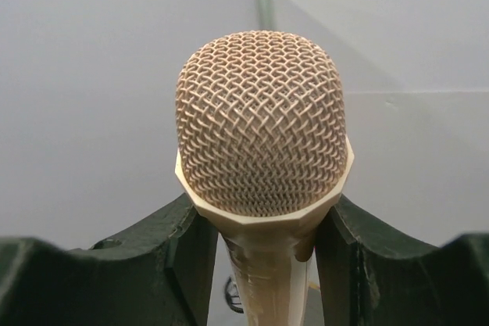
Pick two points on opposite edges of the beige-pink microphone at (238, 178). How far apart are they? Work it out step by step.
Physical size: about 4.3 cm
Opposite edges: (179, 178), (345, 178)
Apparent size = 345 - 179 = 166 px
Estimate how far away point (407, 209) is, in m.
0.762
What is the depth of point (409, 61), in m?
0.681
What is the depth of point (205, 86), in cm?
7.7
